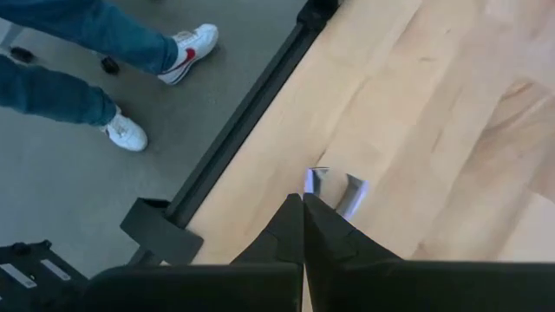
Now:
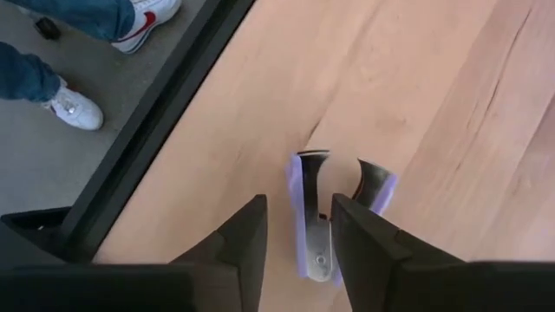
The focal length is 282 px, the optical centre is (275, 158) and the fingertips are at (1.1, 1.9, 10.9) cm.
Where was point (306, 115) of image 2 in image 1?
[318, 145]
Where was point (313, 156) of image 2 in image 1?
[320, 170]
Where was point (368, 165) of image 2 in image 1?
[352, 177]
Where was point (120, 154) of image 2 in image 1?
[205, 166]
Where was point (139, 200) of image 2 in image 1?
[213, 195]
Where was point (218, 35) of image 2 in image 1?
[268, 92]
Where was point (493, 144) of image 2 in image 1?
[437, 168]
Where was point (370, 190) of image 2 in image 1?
[351, 193]
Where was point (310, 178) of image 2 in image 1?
[317, 184]
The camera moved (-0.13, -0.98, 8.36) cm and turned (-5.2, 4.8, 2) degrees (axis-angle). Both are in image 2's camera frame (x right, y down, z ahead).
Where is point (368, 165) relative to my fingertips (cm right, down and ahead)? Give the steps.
In image 1: (352, 177)
Lens distortion: small
Without the rotation = (352, 177) rotated by (5.2, -4.8, -2) degrees = (327, 149)
Disparity in x = 327 − 368 = -41 px
Pixels from centre = 327 − 275 = 52 px
Depth = (focal length × move right − pixels from centre × move ahead) ÷ disparity = (282 × (-0.13) − 52 × 8.36) ÷ (-41) = (-36.66 − 434.72) ÷ (-41) = -471.38 ÷ (-41) = 11.5 cm
Right of the camera = (x − centre x) × depth ÷ focal length = (368 − 275) × 11.5 ÷ 282 = 3.8 cm
Down from the camera = (y − centre y) × depth ÷ focal length = (165 − 158) × 11.5 ÷ 282 = 0.3 cm
Offset = (right, down, depth) − fingertips = (3.8, 0.3, 11.5) − (1.1, 1.9, 10.9) = (2.7, -1.6, 0.6) cm
Between the fingers? maybe
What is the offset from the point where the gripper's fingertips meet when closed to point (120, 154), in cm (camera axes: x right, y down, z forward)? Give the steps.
In image 1: (205, 166)
Lens distortion: small
Without the rotation = (205, 166) rotated by (5.2, -4.8, -2) degrees = (179, 143)
Disparity in x = 179 − 120 = 59 px
Pixels from centre = 179 − 275 = -96 px
Depth = (focal length × move right − pixels from centre × move ahead) ÷ disparity = (282 × (-0.13) − (-96) × 8.36) ÷ 59 = (-36.66 − (-802.56)) ÷ 59 = 765.9 ÷ 59 = 13.0 cm
Right of the camera = (x − centre x) × depth ÷ focal length = (120 − 275) × 13.0 ÷ 282 = -7.1 cm
Down from the camera = (y − centre y) × depth ÷ focal length = (154 − 158) × 13.0 ÷ 282 = -0.2 cm
Offset = (right, down, depth) − fingertips = (-7.1, -0.2, 13.0) − (1.1, 1.9, 10.9) = (-8.2, -2.1, 2.1) cm
Between the fingers? no
